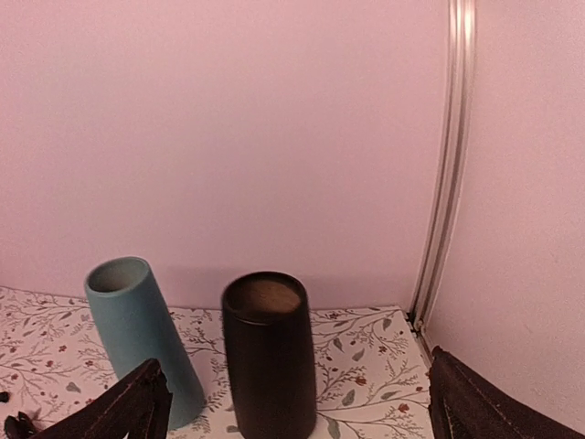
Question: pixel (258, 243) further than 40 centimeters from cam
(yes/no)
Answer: yes

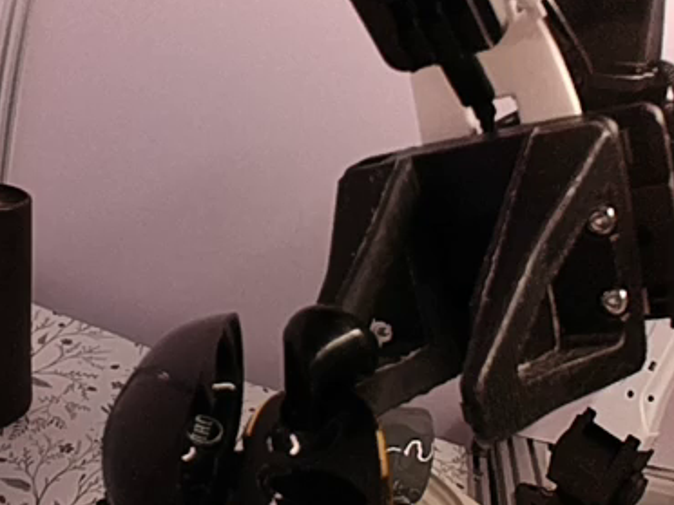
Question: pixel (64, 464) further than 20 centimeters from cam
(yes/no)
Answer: yes

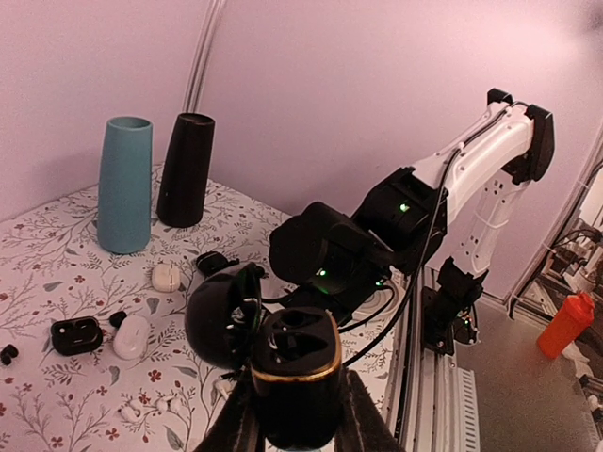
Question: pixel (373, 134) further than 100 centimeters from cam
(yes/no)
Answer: no

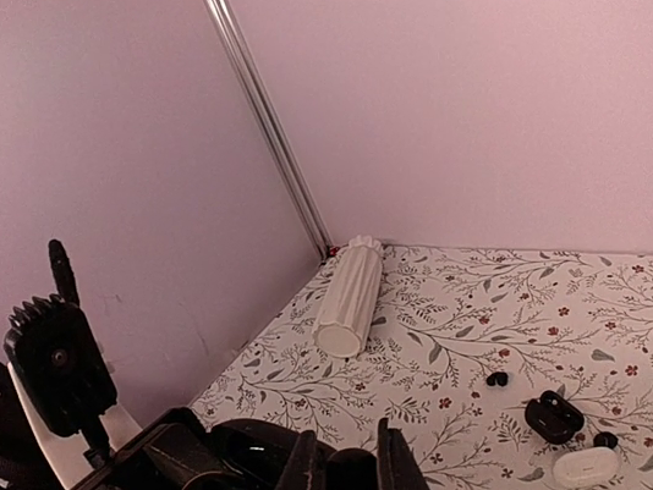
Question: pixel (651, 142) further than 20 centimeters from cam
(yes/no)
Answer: yes

